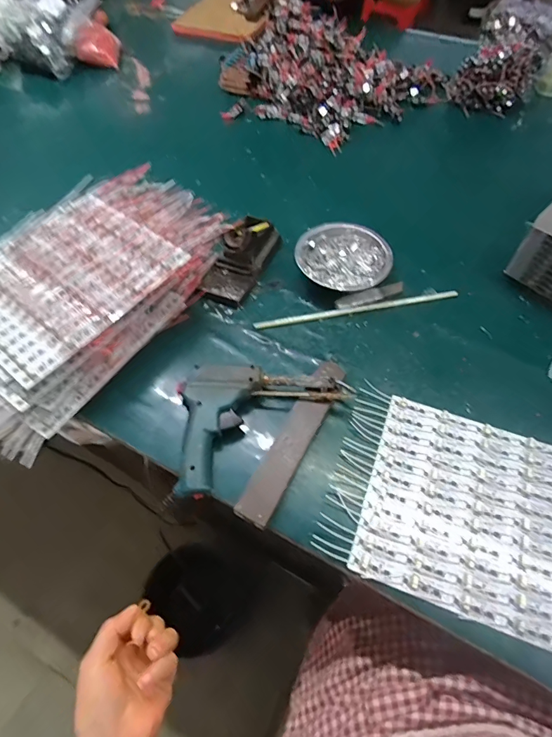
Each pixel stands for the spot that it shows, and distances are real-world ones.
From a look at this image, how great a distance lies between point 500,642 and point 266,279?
485 mm

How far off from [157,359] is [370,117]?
0.679 m

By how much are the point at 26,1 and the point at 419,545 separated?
1.310 metres

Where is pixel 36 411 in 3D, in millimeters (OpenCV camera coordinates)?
(-257, 46, 447)

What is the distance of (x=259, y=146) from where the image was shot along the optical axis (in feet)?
2.549

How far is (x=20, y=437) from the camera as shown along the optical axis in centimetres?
42.7

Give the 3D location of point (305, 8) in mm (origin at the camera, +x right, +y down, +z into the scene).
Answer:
(61, -748, 864)

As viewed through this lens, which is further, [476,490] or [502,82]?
[502,82]

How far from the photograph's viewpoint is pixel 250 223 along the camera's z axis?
2.028 feet

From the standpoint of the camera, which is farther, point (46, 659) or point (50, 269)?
point (46, 659)

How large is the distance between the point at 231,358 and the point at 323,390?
125mm

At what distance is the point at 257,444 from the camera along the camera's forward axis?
1.490 feet

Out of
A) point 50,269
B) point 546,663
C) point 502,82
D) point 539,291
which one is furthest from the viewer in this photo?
point 502,82

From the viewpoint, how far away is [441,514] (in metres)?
0.416

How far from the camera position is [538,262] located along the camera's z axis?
53.8 cm

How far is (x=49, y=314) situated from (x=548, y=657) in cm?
58.2

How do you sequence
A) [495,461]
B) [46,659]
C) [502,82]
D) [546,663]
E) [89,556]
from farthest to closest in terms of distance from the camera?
[89,556] > [46,659] > [502,82] > [495,461] > [546,663]

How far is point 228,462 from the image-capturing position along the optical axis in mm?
442

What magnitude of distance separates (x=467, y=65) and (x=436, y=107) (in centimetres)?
8.4

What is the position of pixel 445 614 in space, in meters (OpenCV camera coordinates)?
(0.151, 0.219, 0.370)

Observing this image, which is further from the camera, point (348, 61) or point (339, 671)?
point (348, 61)

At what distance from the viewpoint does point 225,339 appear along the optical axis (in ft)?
1.745

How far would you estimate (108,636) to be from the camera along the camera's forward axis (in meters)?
0.371
